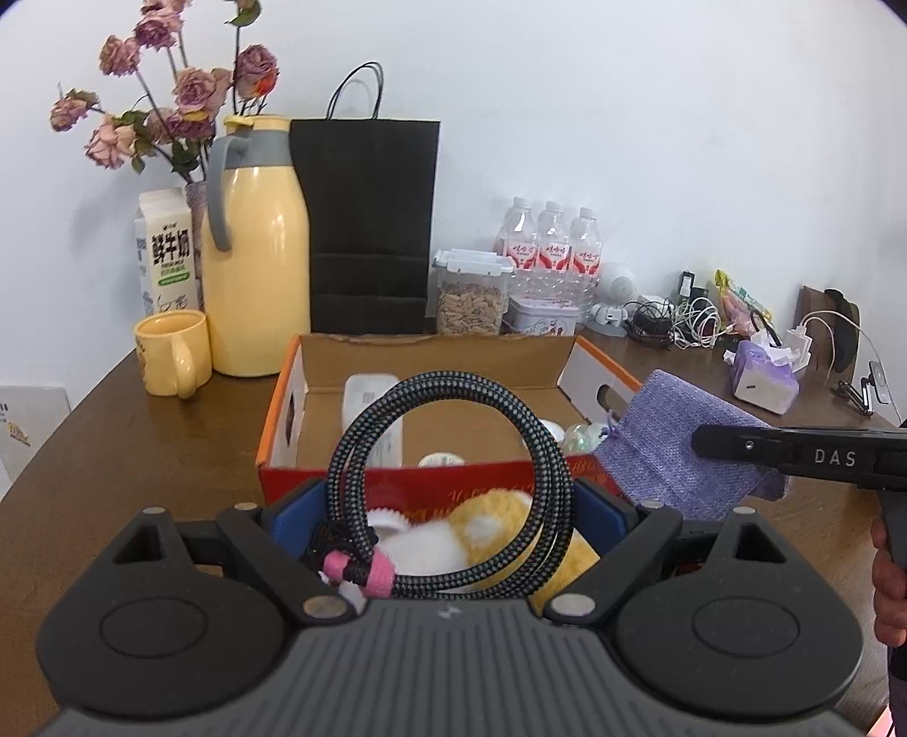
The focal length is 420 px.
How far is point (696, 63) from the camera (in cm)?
59.7
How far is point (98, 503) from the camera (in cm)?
25.3
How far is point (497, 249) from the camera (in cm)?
71.7
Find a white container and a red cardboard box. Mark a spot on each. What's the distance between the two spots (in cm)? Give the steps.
White container: at (474, 280), depth ≈ 60.9 cm
Red cardboard box: at (568, 382), depth ≈ 50.5 cm
Gap in the image plane ≈ 18.4 cm
Depth gap = 60.9 - 50.5 = 10.4 cm
Total distance = sqrt(gap in the image plane^2 + depth gap^2) = sqrt(18.4^2 + 10.4^2) = 21.1 cm
